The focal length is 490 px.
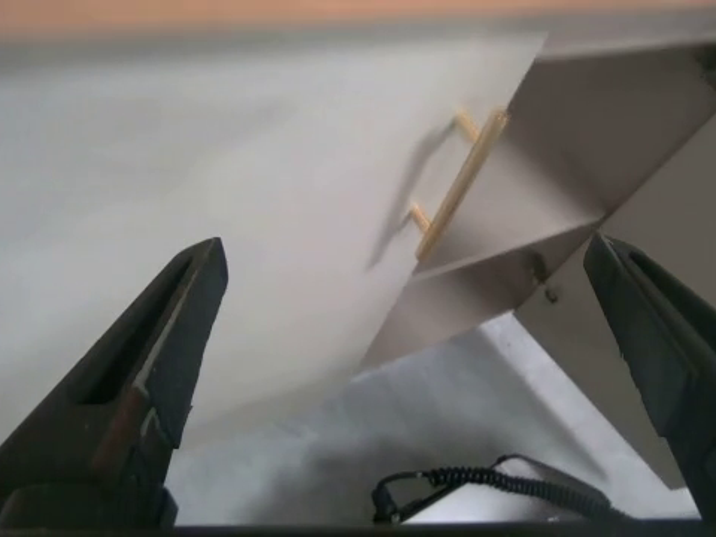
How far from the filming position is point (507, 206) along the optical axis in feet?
2.06

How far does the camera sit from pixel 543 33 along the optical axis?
0.25 meters

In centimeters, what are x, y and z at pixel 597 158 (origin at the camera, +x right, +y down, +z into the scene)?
(35.2, -16.2, 70.2)

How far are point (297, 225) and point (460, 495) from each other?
449mm

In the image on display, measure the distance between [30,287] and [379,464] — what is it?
689 mm

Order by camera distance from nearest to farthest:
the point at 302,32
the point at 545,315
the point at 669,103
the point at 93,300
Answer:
1. the point at 302,32
2. the point at 93,300
3. the point at 669,103
4. the point at 545,315

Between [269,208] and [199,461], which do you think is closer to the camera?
[269,208]

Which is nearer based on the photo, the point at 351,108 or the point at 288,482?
the point at 351,108

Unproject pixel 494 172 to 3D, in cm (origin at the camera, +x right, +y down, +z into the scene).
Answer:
(18.8, -13.3, 66.4)

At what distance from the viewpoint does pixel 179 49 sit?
0.557 ft

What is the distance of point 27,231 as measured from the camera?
209mm

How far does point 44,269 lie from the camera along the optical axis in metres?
0.23

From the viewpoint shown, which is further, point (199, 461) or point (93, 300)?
point (199, 461)

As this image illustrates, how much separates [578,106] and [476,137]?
1.708 feet

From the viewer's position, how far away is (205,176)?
231mm

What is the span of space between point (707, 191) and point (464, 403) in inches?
21.24

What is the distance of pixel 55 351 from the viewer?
0.963 ft

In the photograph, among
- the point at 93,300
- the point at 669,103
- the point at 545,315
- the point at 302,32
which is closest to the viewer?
the point at 302,32

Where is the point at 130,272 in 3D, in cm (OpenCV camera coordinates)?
(-12.2, 0.2, 26.4)

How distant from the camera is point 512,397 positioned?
948mm

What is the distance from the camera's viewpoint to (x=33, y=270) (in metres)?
0.23

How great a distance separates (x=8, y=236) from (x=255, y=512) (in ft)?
2.12

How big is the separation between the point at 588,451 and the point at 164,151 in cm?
98.4
